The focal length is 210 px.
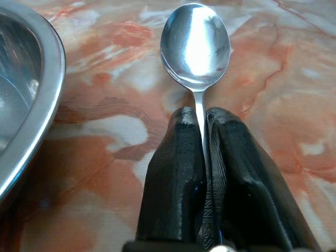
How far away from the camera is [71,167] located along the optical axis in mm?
94

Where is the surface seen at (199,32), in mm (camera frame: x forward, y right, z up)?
(111, 17, 48)

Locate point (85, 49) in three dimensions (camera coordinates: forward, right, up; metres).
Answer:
(0.166, -0.065, 0.058)

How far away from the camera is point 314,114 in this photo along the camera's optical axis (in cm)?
12.0

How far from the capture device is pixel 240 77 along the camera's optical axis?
5.61 inches

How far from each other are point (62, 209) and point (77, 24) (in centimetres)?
17.2

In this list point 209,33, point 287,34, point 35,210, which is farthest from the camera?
point 287,34

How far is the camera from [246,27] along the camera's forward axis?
0.20m

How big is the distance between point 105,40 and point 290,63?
14.9 cm

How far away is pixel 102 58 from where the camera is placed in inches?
6.14

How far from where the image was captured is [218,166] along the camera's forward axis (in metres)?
0.07

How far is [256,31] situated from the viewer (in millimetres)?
192

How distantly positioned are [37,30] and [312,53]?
0.615 ft

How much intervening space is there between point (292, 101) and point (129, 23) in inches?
6.00

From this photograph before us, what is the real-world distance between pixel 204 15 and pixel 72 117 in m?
0.09

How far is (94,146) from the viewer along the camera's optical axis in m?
0.10

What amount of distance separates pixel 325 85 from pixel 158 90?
4.32 inches

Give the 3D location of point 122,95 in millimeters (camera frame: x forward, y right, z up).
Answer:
(127, -27, 16)

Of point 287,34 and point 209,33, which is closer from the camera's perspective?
point 209,33

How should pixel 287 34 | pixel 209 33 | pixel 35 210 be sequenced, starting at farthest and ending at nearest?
pixel 287 34 → pixel 209 33 → pixel 35 210

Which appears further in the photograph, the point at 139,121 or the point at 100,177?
the point at 139,121

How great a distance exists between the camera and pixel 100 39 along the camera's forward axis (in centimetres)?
17.7
